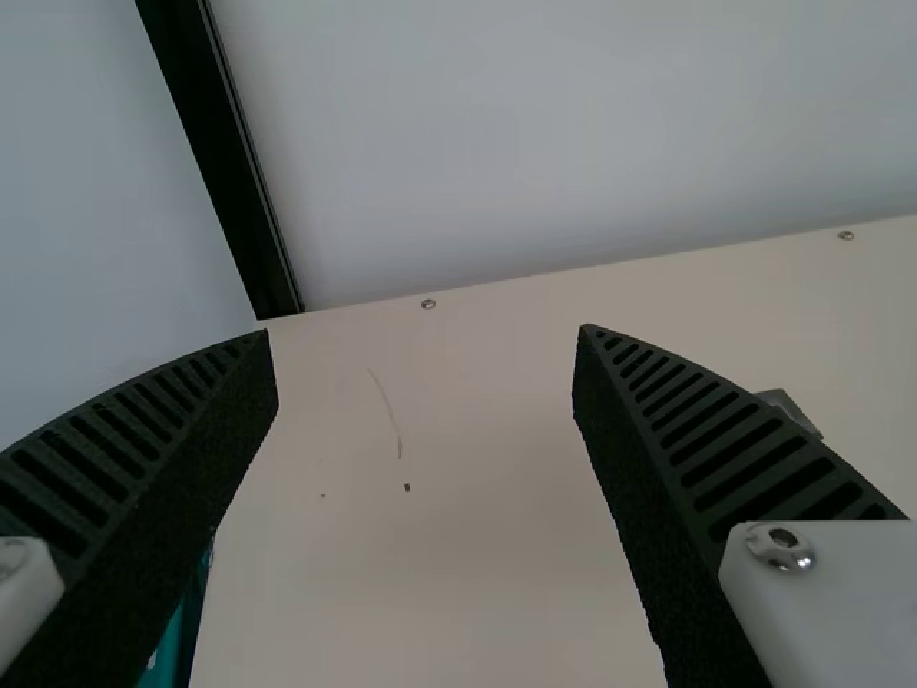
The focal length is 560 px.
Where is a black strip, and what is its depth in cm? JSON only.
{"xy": [182, 35], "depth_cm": 40.1}
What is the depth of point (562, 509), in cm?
36.5
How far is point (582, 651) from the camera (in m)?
0.300
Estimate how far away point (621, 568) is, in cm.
33.3
